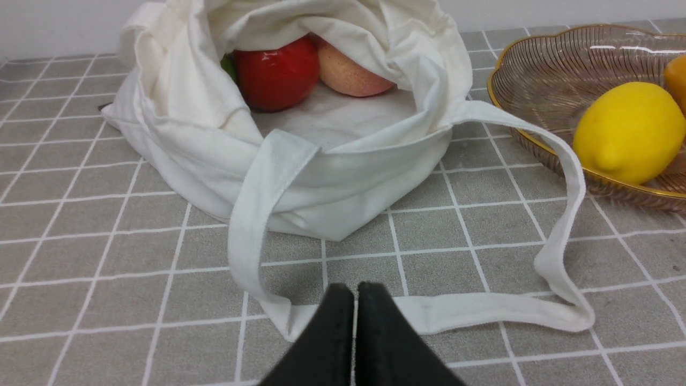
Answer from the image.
**Question:** Which of the pale peach fruit at (350, 73) or the spot at pixel (459, 78) is the shorter distance from the camera?
**Answer:** The spot at pixel (459, 78)

**Question:** Which of the bag at (332, 177) or the red fruit at (275, 73) is the shorter distance from the camera?
**Answer:** The bag

**Question:** Which of the spot at pixel (646, 301) or the spot at pixel (504, 232) is the shorter distance from the camera?
**Answer:** The spot at pixel (646, 301)

**Question:** Say the depth of the spot at pixel (556, 139).
**Answer:** About 29 centimetres

